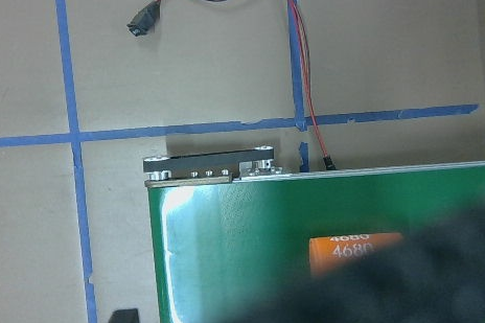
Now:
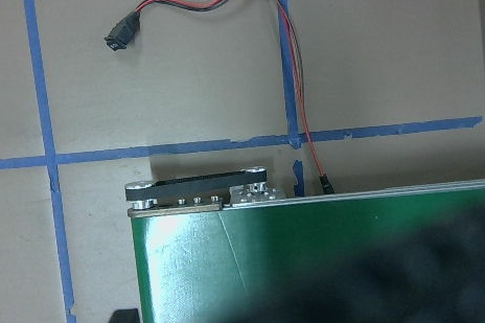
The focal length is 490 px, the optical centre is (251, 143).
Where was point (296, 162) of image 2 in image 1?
[302, 144]
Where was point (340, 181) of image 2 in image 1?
[342, 161]
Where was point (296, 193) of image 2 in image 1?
[301, 171]
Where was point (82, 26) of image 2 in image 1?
[107, 14]
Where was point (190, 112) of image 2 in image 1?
[204, 95]
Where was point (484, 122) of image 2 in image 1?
[480, 110]
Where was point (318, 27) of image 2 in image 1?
[324, 18]
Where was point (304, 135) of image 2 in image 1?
[310, 118]
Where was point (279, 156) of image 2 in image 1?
[286, 137]
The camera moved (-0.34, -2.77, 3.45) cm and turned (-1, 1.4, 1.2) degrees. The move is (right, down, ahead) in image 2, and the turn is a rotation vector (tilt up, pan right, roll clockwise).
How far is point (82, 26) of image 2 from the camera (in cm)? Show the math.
Same point in image 1: (107, 14)
Lens distortion: small
With the camera's turn undone = (107, 14) rotated by (1, -1.4, -1.2) degrees = (90, 7)
Disparity in y = 7 − 26 = -19 px
Pixels from centre = 7 − 143 = -136 px
Depth = (focal length × move down − pixels from centre × move ahead) / disparity = (490 × (-2.77) − (-136) × 3.45) / (-19) = (-1357.3 − (-469.2)) / (-19) = -888.1 / (-19) = 46.7 cm
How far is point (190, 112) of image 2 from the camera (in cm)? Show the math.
Same point in image 1: (204, 95)
Lens distortion: small
With the camera's turn undone = (204, 95) rotated by (1, -1.4, -1.2) degrees = (191, 87)
Disparity in y = 87 − 112 = -25 px
Pixels from centre = 87 − 143 = -56 px
Depth = (focal length × move down − pixels from centre × move ahead) / disparity = (490 × (-2.77) − (-56) × 3.45) / (-25) = (-1357.3 − (-193.2)) / (-25) = -1164.1 / (-25) = 46.6 cm
